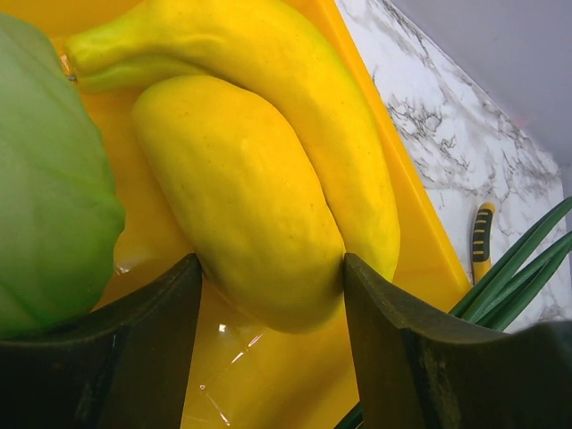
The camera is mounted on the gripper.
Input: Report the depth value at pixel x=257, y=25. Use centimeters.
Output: The depth is 11.7 centimeters.
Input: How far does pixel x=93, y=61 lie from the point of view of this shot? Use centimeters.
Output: Depth: 12.1 centimeters.
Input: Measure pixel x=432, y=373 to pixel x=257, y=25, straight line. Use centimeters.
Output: 11.3 centimeters or so.
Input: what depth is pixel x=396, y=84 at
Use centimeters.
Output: Estimated at 29.2 centimeters.
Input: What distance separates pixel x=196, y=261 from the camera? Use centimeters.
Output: Close to 13.3 centimeters.
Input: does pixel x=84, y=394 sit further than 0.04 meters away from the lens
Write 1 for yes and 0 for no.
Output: 1
